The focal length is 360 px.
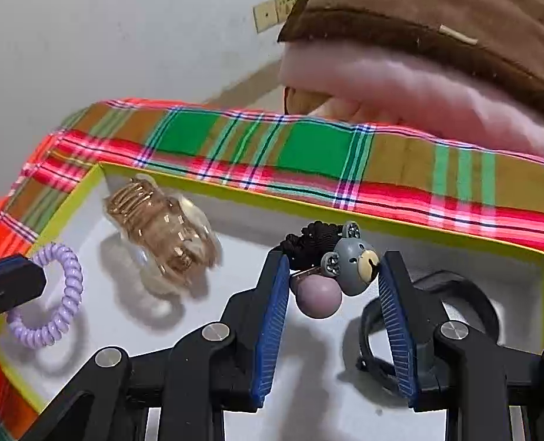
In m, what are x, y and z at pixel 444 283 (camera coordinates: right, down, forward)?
(0.076, 0.030, 0.148)

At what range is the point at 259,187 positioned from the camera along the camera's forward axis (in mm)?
230

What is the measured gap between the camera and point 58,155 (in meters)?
0.30

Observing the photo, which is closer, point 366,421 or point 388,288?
point 388,288

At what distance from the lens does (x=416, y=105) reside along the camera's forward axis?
11.97 inches

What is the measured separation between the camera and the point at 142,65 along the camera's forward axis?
33.32 inches

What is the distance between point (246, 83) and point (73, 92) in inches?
21.73

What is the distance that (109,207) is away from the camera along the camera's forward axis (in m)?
0.18

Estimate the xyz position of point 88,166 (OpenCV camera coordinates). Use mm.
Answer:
(-160, -41, 282)

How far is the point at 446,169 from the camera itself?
0.664 feet

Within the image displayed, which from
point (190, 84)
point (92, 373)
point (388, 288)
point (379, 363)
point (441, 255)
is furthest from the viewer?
point (190, 84)

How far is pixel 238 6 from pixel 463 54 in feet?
2.80

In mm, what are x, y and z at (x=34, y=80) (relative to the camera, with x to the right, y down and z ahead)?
(-572, -293, 667)

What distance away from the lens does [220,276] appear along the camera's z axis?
196 mm

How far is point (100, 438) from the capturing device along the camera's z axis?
0.05 metres

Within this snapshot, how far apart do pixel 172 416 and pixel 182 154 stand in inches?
9.09

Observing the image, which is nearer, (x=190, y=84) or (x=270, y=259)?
(x=270, y=259)

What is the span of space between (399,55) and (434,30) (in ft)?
0.14

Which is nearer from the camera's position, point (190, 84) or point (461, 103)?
point (461, 103)

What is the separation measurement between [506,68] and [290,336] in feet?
0.95

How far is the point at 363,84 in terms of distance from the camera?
331mm

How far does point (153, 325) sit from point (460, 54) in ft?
1.07

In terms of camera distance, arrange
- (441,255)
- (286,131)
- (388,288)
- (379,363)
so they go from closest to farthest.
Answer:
(388,288) < (379,363) < (441,255) < (286,131)
